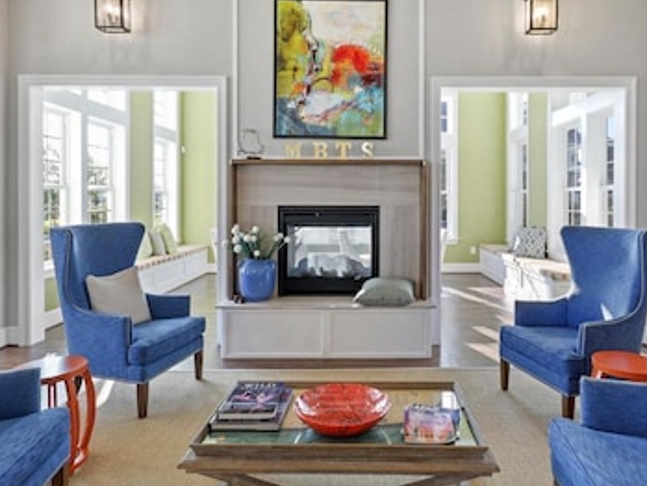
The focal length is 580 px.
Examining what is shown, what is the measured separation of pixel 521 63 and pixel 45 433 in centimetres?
416

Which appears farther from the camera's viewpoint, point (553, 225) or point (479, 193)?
point (479, 193)

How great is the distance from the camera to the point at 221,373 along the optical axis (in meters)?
4.04

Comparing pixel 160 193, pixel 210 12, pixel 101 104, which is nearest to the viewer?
pixel 210 12

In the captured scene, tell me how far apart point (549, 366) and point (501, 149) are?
650cm

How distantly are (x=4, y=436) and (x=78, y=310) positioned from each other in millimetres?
1385

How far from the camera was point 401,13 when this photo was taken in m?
4.55

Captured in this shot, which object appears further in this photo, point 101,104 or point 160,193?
point 160,193

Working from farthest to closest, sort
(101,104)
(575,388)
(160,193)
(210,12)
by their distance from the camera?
(160,193) > (101,104) > (210,12) > (575,388)

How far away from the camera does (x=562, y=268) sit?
246 inches

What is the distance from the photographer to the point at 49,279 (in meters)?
5.32

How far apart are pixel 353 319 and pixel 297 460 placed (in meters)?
2.48

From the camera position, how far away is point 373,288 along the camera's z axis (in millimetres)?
4419

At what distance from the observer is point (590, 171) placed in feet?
21.0

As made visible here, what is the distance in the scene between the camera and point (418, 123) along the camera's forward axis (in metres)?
4.62

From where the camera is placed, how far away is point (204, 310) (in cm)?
613

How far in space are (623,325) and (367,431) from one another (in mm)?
1727

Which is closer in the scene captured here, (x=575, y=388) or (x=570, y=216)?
(x=575, y=388)

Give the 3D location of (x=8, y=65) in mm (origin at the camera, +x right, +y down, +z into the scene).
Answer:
(-2547, -1434, 4577)

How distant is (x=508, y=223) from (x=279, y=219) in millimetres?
5350

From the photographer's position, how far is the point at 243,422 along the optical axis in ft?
7.03

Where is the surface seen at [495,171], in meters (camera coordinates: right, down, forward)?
(2.70, -1.13, 9.07)

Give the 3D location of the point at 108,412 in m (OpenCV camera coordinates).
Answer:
(-1.22, 0.95, 3.36)
